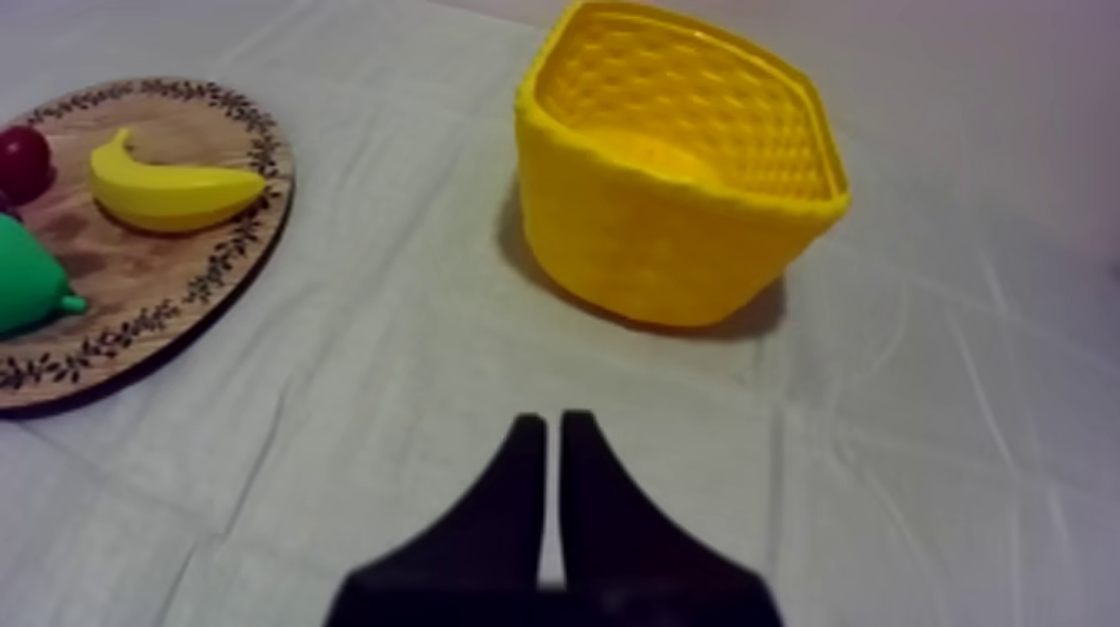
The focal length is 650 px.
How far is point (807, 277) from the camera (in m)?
0.429
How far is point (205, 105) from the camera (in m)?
0.394
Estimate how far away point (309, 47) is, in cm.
48.6
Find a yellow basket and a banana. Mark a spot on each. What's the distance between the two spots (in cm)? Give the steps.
Yellow basket: pixel (685, 184), depth ≈ 27.6 cm
Banana: pixel (169, 199), depth ≈ 30.0 cm
Gap in the image plane ≈ 27.1 cm
Depth gap = 30.0 − 27.6 = 2.4 cm
Straight-line distance = √(gap in the image plane² + depth gap²) = √(27.1² + 2.4²) = 27.2 cm
